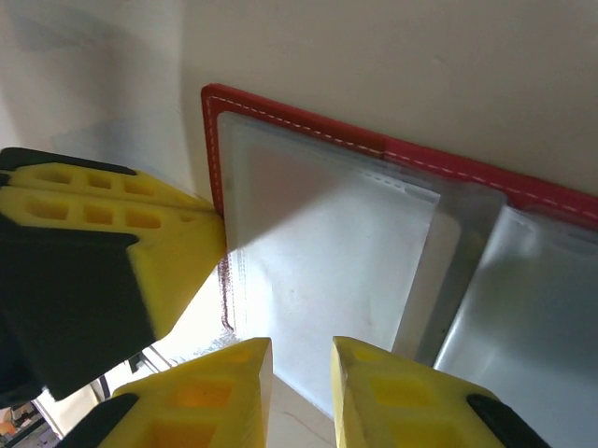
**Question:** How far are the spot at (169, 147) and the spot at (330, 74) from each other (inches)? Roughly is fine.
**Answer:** 3

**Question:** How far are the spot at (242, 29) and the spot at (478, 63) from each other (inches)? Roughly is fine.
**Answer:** 2

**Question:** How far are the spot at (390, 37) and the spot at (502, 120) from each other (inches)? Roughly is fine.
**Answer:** 1

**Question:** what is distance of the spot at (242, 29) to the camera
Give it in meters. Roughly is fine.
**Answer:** 0.09

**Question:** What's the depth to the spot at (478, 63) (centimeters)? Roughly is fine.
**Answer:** 6

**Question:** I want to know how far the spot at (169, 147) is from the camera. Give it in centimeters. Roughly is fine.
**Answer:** 13

